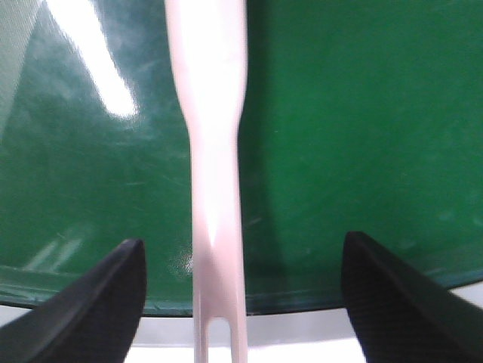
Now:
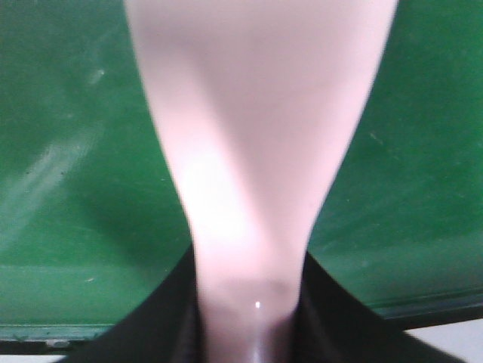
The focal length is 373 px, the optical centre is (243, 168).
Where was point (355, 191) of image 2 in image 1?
[290, 197]
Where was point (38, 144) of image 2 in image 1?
[113, 158]
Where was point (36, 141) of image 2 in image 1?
[112, 156]
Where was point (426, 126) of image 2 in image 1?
[323, 156]
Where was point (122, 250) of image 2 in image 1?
[146, 236]
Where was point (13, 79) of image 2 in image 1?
[111, 121]
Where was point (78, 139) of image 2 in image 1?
[137, 155]
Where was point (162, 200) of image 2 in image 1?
[177, 199]
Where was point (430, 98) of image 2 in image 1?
[322, 140]
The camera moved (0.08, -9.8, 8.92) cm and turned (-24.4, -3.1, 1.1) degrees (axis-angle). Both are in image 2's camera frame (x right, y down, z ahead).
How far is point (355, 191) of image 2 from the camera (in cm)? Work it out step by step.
In image 1: (290, 197)
Lens distortion: small
Without the rotation = (290, 197) rotated by (24.4, 3.1, -1.1) degrees = (313, 31)
Disparity in y = 31 − 191 = -160 px
Pixels from centre = 31 − 168 = -137 px
Depth = (focal length × move down − pixels from centre × move ahead) ÷ disparity = (373 × (-9.8) − (-137) × 8.92) ÷ (-160) = (-3655.4 − (-1222.04)) ÷ (-160) = -2433.36 ÷ (-160) = 15.2 cm
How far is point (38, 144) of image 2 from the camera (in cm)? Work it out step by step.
In image 1: (113, 158)
Lens distortion: small
Without the rotation = (113, 158) rotated by (24.4, 3.1, -1.1) degrees = (121, -9)
Disparity in y = -9 − 144 = -153 px
Pixels from centre = -9 − 168 = -177 px
Depth = (focal length × move down − pixels from centre × move ahead) ÷ disparity = (373 × (-9.8) − (-177) × 8.92) ÷ (-153) = (-3655.4 − (-1578.84)) ÷ (-153) = -2076.56 ÷ (-153) = 13.6 cm
